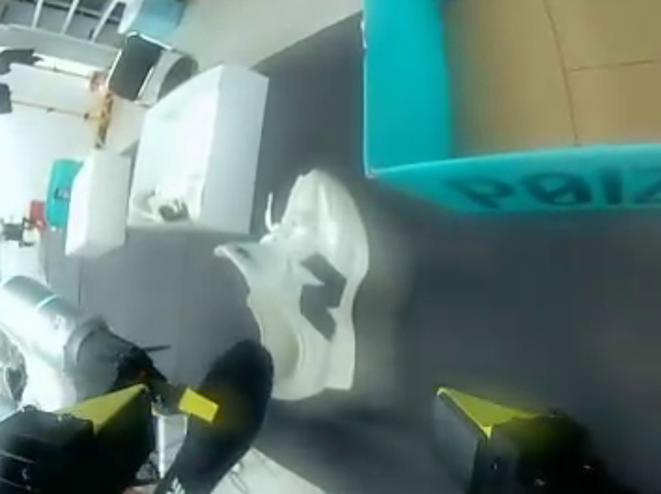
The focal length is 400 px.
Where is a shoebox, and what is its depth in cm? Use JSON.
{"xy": [598, 34], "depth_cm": 26.4}
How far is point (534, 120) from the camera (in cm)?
32.5
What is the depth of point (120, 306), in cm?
118.0
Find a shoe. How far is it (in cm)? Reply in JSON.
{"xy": [303, 271], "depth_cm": 44.9}
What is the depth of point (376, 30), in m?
0.308
